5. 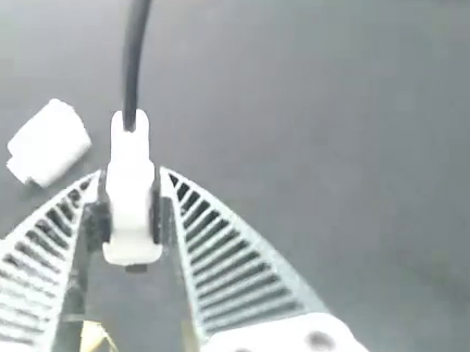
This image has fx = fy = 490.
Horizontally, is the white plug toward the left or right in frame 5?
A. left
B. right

A.

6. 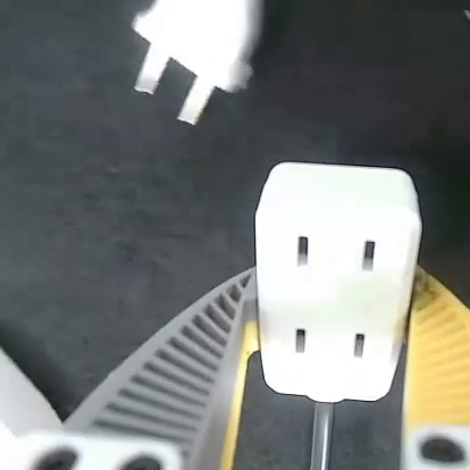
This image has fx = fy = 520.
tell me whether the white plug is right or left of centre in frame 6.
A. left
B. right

B.

